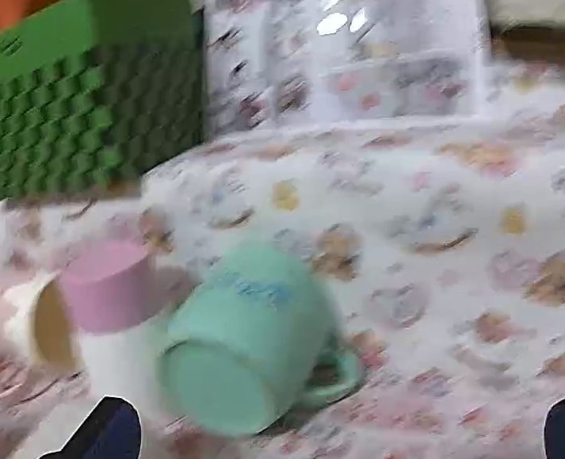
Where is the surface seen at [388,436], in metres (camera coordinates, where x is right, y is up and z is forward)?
(0.058, -0.117, 0.253)

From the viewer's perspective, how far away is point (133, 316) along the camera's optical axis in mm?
275

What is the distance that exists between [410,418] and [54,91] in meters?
0.313

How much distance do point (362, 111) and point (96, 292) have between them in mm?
225

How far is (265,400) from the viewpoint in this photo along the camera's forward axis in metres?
0.245

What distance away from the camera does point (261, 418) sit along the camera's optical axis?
25.2cm

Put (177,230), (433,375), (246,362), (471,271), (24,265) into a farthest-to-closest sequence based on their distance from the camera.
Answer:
(24,265) → (177,230) → (433,375) → (471,271) → (246,362)

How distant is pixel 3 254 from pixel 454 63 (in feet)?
1.387

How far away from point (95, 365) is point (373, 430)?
6.80 inches

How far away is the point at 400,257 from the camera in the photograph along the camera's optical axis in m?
0.278

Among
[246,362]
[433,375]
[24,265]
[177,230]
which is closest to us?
[246,362]

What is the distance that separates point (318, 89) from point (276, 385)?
22.5 centimetres

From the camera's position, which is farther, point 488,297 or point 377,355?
point 377,355

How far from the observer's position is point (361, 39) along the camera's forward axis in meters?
0.352

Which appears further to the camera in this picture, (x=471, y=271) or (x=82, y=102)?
(x=82, y=102)

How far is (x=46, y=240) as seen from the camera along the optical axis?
0.379 metres

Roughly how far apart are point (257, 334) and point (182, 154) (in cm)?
16.1

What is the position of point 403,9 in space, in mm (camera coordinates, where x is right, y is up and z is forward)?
(88, 170, 341)

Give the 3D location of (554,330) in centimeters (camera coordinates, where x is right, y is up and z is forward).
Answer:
(16.5, -6.1, 26.0)

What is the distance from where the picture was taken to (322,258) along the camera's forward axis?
0.297 meters

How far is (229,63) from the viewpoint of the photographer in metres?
0.391

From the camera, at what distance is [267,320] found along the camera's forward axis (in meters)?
0.255

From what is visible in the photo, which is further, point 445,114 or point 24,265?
point 24,265
